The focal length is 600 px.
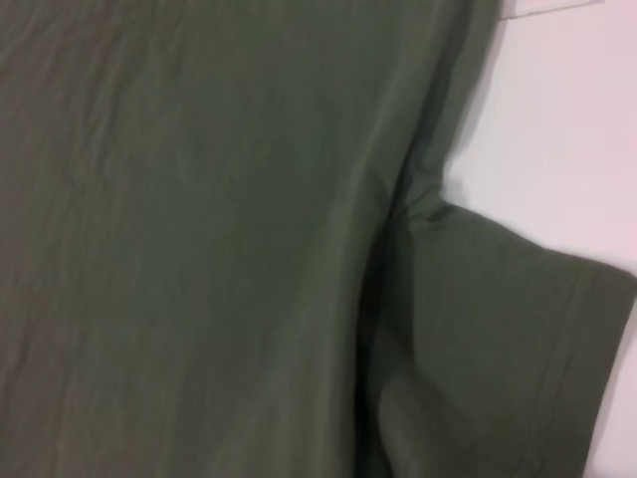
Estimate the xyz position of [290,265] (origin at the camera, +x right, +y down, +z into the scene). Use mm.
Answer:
(-16, 12, 277)

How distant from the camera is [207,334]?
0.922ft

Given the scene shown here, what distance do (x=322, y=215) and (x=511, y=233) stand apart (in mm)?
85

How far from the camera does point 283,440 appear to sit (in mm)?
242

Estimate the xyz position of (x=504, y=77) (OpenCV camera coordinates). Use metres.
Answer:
(0.082, -0.075, 0.279)

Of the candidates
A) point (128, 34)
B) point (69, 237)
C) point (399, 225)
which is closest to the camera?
point (399, 225)

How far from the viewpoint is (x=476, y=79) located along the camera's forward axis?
0.925ft

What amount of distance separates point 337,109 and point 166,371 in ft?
0.51

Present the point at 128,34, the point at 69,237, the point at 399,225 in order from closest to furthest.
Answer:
the point at 399,225 < the point at 69,237 < the point at 128,34

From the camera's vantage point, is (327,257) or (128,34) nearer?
(327,257)

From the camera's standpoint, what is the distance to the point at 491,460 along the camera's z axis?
21.0 centimetres

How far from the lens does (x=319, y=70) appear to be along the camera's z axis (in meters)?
0.33

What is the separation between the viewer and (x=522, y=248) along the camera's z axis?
0.776 feet

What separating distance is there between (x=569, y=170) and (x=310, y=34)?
17.2 centimetres

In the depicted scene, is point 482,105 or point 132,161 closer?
point 482,105

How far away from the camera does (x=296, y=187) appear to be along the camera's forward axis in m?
0.30

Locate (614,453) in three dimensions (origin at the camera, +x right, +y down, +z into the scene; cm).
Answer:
(9.4, 6.9, 19.7)

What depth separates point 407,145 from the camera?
271 millimetres

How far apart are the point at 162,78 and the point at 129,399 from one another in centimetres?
20.4

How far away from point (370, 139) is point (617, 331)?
13.5 centimetres

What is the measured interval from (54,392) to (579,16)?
0.31m

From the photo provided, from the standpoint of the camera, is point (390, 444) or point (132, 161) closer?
point (390, 444)

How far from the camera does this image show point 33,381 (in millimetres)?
315
